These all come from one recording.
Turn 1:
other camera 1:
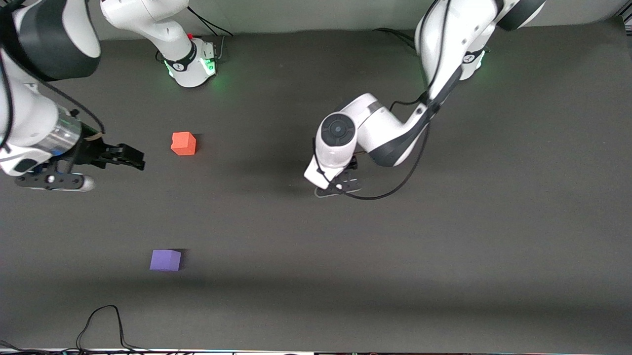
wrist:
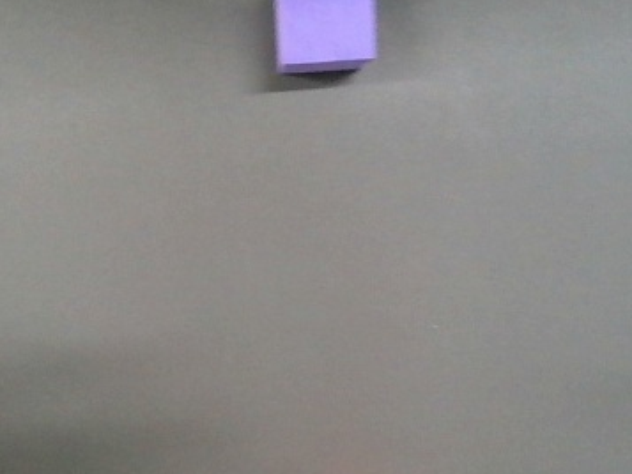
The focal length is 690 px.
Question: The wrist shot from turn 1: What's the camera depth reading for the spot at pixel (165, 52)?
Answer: Maybe 52.1 cm.

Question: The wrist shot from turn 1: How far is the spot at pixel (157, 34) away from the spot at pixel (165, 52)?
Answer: Roughly 1.4 cm in a straight line.

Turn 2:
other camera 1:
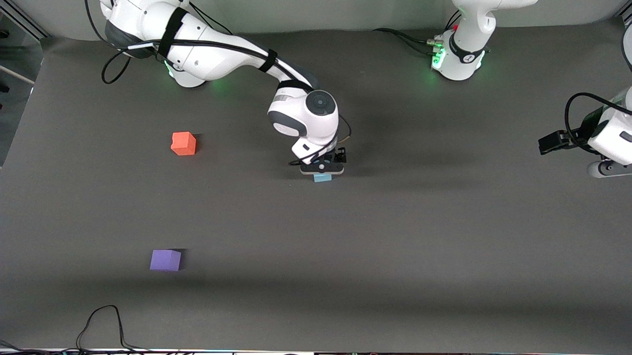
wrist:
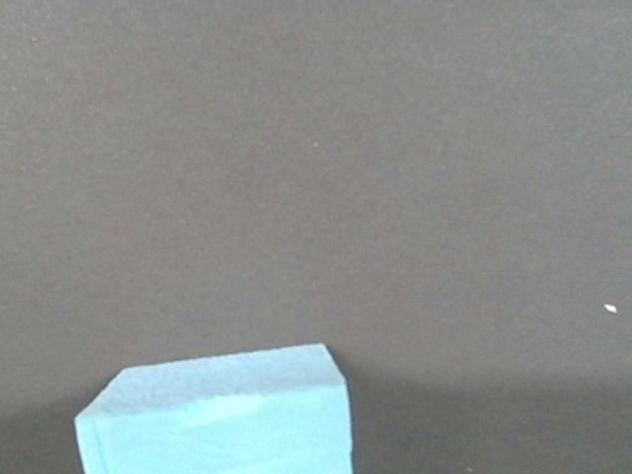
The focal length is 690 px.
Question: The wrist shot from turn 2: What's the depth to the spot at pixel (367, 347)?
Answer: About 20.3 cm.

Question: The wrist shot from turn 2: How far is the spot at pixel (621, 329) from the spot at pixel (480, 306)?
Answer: I get 4.4 cm.

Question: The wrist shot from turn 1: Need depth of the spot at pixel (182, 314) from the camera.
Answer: 54.4 cm, roughly.

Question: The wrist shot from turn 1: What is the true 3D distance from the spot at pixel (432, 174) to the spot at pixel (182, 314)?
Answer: I get 22.5 cm.

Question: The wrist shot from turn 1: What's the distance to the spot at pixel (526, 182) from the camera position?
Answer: 55.8 cm, roughly.

